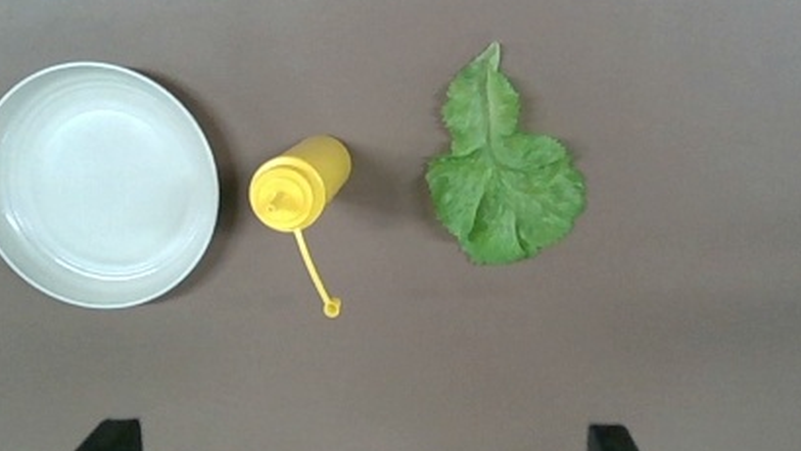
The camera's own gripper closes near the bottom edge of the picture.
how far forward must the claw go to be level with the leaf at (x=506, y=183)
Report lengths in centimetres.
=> 42.4 centimetres
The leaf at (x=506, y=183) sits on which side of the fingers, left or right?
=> right
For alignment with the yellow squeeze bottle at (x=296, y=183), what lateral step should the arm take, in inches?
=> left 2.4 inches
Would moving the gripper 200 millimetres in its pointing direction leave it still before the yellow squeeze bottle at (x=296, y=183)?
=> yes
